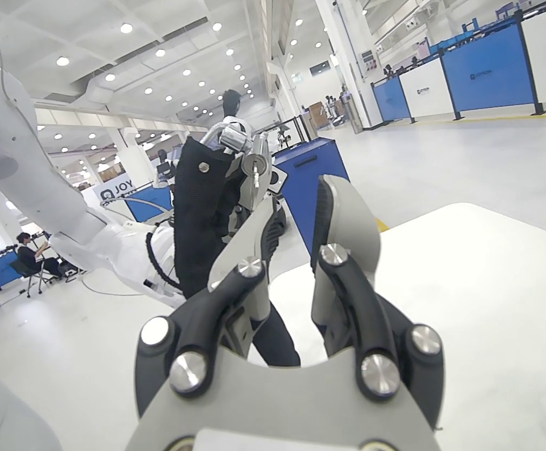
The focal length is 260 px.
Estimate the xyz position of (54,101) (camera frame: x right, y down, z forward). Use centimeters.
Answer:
(-448.7, -252.5, 480.2)

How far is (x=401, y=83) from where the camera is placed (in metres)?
4.230

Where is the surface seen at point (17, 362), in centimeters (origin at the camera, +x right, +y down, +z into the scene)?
(-269.3, 146.6, 264.9)

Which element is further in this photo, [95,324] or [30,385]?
[95,324]

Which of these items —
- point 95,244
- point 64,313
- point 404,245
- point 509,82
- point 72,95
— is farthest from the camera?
point 72,95

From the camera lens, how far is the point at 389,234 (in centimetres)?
74.8

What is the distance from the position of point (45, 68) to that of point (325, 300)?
6006 mm

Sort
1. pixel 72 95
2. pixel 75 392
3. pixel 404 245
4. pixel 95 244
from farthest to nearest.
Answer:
pixel 72 95, pixel 75 392, pixel 404 245, pixel 95 244

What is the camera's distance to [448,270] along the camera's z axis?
529mm

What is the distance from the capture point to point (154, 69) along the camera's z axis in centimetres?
540.6

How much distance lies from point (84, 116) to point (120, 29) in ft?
7.585

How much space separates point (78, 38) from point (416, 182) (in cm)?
528.7

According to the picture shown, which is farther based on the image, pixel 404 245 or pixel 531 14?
pixel 531 14

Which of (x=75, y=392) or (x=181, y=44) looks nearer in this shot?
(x=75, y=392)

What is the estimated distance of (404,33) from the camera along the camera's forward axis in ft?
16.858

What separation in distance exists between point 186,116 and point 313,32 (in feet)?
11.387

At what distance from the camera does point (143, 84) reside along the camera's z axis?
562.8 centimetres

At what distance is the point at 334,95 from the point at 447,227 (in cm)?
570.0

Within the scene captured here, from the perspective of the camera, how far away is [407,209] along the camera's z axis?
2096 millimetres

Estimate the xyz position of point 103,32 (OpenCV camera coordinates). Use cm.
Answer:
(-280.4, -315.8, 374.9)

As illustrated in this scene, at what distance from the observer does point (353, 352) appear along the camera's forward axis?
69 millimetres

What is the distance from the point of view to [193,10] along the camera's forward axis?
4.221 metres

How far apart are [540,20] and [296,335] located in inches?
147.04
